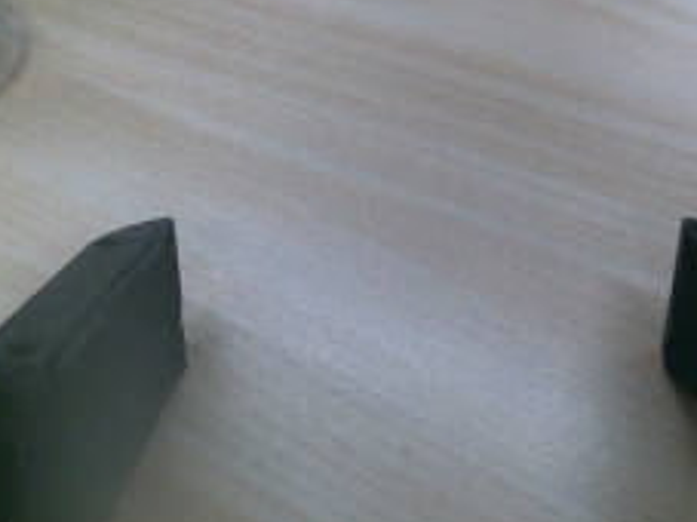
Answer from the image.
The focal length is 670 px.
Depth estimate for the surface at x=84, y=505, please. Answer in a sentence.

The range from the camera to the surface at x=84, y=505 is 2.8 inches.

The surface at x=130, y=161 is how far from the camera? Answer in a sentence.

The surface at x=130, y=161 is at a depth of 4.9 inches.

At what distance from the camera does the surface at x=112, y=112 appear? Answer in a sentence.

The estimated depth of the surface at x=112, y=112 from the camera is 5.1 inches.

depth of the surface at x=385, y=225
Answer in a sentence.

In camera coordinates, the surface at x=385, y=225 has a depth of 4.7 inches.

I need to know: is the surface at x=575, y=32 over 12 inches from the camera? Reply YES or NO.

NO

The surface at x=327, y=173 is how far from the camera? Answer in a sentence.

In camera coordinates, the surface at x=327, y=173 has a depth of 4.9 inches.

